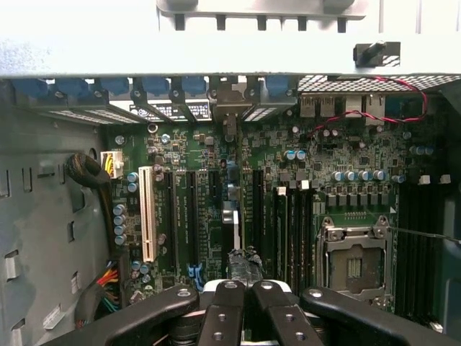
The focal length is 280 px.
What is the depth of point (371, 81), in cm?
19.0
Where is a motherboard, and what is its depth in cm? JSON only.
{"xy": [284, 191], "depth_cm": 25.0}
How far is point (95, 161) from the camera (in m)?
0.25
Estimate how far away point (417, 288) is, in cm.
28.3
